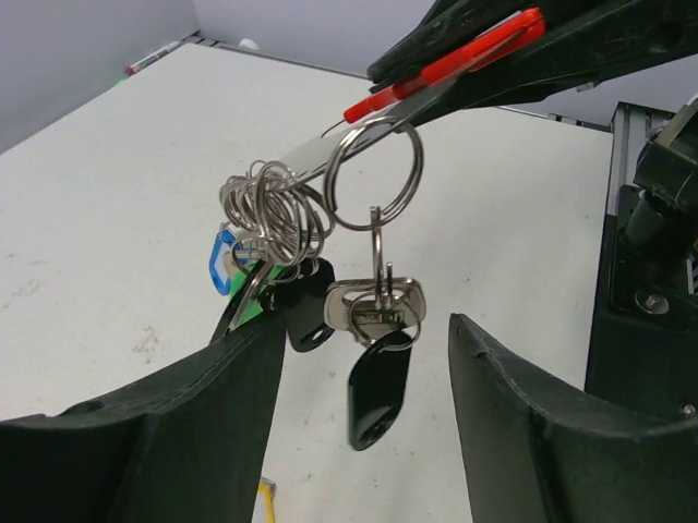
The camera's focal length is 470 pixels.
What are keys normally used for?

Opening and closing locks.

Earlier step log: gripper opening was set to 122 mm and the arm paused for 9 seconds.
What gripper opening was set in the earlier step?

The gripper opening was set to 122 mm.

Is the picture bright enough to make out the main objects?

Yes, it is well lit.

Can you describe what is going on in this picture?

A bunch of keys and metal rings hangs in front of the camera, held up by a dark gripper that also has a red piece on it. Below is a white tabletop with a few smudges, and two dark gripper fingers show at the bottom edge. Pale walls and some black hardware can be seen around the table.

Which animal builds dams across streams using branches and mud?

Beavers build dams across streams using branches and mud.

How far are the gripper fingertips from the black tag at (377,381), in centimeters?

3.2 cm

